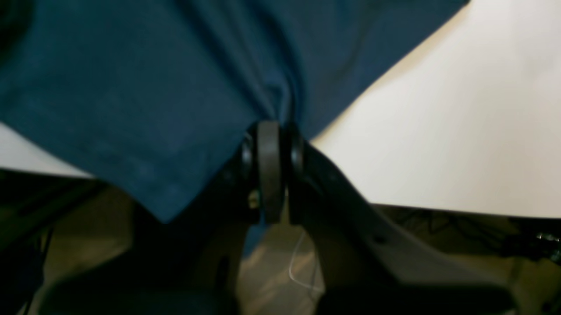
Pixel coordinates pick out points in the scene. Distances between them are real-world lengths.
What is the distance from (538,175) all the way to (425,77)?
0.376 ft

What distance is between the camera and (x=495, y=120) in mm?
138

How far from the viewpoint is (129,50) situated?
102 mm

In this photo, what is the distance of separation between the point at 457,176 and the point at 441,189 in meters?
0.013

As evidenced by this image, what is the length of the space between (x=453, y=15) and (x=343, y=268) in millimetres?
131

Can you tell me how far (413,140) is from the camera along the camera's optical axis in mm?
130

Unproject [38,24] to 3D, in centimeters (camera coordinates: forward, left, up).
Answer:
(9.0, 9.4, 5.1)

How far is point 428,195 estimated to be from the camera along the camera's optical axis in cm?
14.1

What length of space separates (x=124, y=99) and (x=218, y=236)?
0.080m

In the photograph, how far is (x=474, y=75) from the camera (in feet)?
0.420

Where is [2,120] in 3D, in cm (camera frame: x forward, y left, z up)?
(9.5, 11.3, 1.5)

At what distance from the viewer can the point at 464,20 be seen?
119mm

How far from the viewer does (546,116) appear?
5.70 inches

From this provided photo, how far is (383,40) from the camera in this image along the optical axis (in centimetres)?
11.1

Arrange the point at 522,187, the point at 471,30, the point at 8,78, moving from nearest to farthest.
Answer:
the point at 8,78 < the point at 471,30 < the point at 522,187

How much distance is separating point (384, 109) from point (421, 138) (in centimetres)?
2.9

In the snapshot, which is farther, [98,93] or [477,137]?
[477,137]

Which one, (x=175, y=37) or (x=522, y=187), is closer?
(x=175, y=37)

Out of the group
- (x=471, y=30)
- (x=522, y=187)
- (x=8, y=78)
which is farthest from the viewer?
(x=522, y=187)

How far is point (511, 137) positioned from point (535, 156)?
27mm

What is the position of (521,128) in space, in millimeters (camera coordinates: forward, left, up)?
(143, -145, 18)

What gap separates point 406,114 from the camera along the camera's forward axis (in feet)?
0.411
